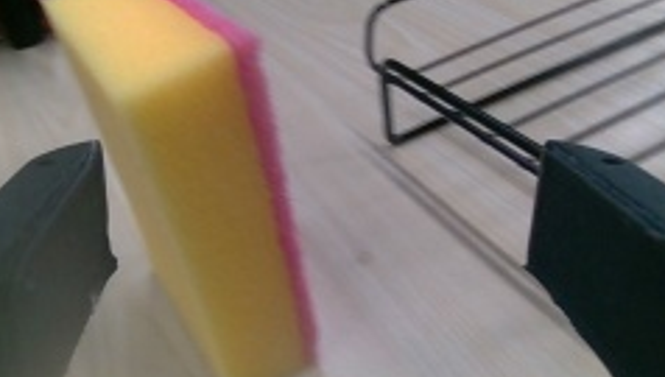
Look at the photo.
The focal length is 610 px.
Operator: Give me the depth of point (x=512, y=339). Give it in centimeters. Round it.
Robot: roughly 19 cm
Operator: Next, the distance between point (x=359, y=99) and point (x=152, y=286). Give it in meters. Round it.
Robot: roughly 0.14 m
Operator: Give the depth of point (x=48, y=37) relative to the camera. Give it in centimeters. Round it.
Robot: roughly 40 cm
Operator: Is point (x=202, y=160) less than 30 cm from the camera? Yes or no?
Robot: yes
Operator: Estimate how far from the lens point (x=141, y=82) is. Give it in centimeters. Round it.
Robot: roughly 11 cm
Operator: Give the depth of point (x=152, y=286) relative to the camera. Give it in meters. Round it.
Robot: roughly 0.22 m
